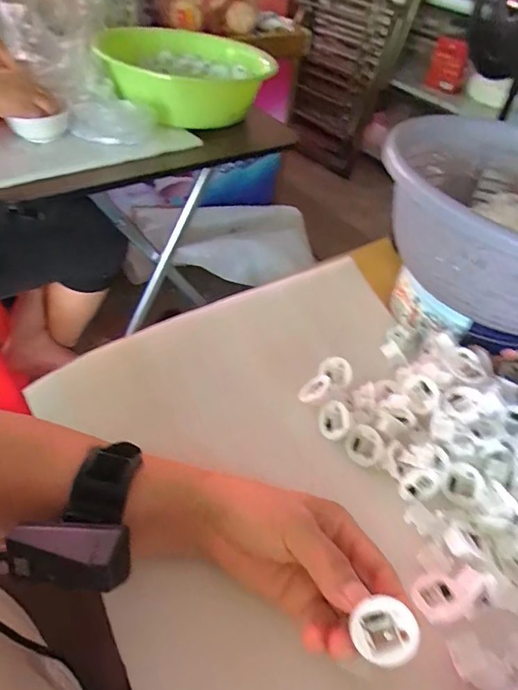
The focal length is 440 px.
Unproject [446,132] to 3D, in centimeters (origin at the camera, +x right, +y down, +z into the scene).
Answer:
(20.0, -22.6, 47.2)

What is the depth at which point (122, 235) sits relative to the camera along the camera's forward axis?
0.936 meters

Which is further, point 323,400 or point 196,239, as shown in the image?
point 196,239

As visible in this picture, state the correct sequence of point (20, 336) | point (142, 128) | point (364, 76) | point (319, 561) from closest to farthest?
point (319, 561), point (142, 128), point (20, 336), point (364, 76)

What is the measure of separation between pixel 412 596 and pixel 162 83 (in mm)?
846

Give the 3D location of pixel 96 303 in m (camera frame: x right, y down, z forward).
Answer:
(-0.378, -0.097, 1.026)

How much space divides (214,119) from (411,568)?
86.4 cm

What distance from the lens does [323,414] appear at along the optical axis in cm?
39.5

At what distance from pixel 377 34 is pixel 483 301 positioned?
1999 millimetres

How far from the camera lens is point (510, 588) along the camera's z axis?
1.013 feet

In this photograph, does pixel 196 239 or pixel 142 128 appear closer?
pixel 142 128

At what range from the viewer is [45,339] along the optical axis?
3.505ft

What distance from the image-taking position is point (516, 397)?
1.334ft

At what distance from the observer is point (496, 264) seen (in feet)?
1.161

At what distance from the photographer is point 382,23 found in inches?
72.81

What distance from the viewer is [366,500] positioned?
0.366 meters

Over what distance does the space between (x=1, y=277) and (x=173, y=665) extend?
83.5 cm

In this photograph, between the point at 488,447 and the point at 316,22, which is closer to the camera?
the point at 488,447

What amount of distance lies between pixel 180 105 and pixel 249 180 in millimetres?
774

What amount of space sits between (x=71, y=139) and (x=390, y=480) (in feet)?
2.533

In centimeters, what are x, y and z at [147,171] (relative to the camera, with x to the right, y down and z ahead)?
(-19.6, -30.4, 77.7)

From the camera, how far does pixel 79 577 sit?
0.250 metres

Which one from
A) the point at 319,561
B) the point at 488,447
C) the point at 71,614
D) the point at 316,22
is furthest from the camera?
the point at 316,22
